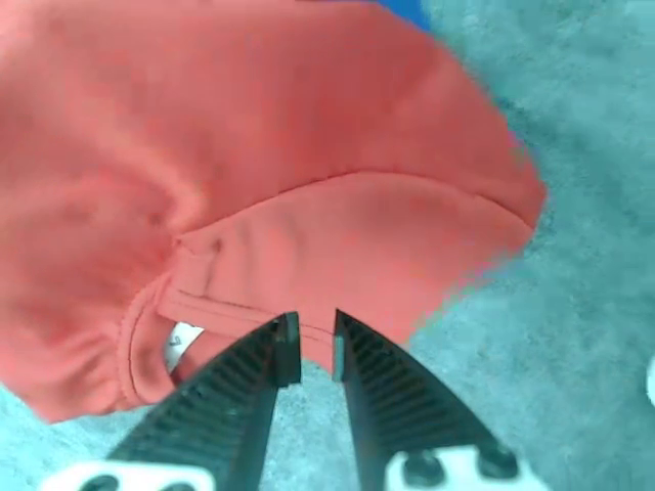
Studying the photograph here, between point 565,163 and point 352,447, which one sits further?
point 352,447

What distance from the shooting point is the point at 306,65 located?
0.369ft

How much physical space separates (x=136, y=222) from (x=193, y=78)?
0.120ft

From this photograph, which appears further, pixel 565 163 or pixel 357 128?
pixel 565 163

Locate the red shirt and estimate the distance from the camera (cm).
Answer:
[255, 153], 11.8 cm

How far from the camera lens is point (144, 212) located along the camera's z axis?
11.1 centimetres

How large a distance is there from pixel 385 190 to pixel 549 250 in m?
0.08

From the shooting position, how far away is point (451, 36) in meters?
0.16

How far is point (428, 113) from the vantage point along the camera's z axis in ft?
0.49

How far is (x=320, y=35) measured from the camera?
110mm

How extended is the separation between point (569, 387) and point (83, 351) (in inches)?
7.77

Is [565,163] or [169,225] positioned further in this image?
[565,163]

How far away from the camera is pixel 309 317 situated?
17.8 centimetres

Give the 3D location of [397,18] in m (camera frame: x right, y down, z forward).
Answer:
(0.019, -0.062, 0.126)

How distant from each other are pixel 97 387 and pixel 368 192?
117mm

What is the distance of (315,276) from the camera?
168 millimetres

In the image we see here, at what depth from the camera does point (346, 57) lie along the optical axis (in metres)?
0.12

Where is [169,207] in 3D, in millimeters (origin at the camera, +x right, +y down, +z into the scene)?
(-39, -10, 114)
